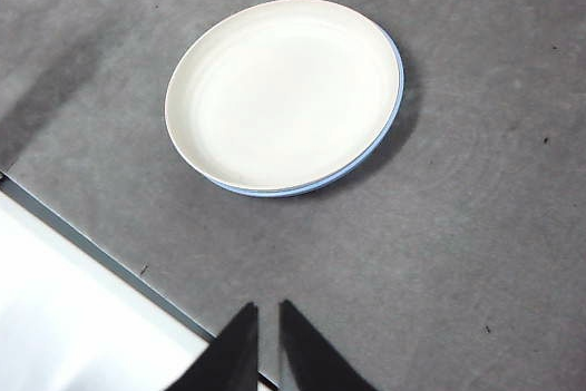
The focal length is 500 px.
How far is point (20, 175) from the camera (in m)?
0.520
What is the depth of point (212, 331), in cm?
38.1
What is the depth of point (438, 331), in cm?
33.3
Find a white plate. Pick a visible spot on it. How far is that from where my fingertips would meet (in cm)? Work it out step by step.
Where the fingertips would meet: pixel (270, 318), depth ≈ 12.3 cm
White plate: pixel (283, 96), depth ≈ 45.2 cm
Forward = object depth - fingertip depth = 45.2 - 12.3 = 32.9 cm
Right of the fingertips ≈ 1.5 cm
Down from the fingertips ≈ -12.1 cm
Straight-line distance = √(forward² + right² + down²) = √(32.9² + 1.5² + (-12.1)²) = 35.1 cm
